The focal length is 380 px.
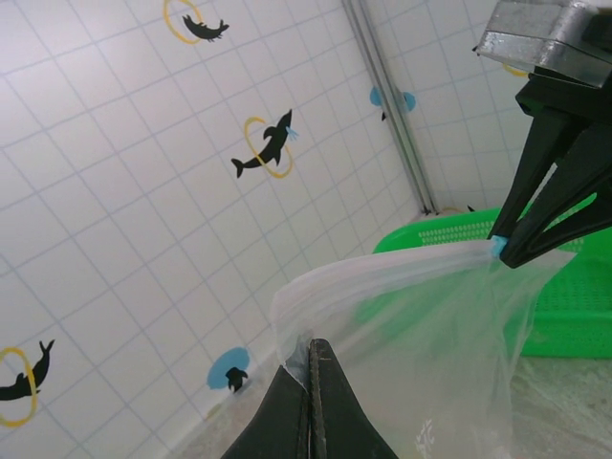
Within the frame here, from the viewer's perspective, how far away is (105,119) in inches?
21.86

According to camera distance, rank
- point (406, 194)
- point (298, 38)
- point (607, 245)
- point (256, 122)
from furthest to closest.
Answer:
point (406, 194) > point (298, 38) > point (256, 122) > point (607, 245)

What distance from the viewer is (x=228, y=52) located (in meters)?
0.665

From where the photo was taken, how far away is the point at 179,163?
62.2 cm

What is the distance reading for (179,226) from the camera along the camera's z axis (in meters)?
0.626

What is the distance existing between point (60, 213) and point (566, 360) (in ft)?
2.259

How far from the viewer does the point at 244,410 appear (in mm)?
614

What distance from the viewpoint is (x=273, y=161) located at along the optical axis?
729mm

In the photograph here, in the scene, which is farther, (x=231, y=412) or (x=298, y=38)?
(x=298, y=38)

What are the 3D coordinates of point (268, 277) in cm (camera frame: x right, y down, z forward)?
(-7.1, 9.0, 73.2)

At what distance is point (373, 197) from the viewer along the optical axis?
0.891 meters

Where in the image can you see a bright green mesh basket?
(574, 306)

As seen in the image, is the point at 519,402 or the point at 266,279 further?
the point at 266,279

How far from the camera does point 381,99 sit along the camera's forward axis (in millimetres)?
887

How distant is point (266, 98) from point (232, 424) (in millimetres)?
576

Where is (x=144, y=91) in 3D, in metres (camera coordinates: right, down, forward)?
(-0.252, -0.220, 0.586)

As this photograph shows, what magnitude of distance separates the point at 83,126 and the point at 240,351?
1.497 feet

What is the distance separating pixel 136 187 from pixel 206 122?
164mm
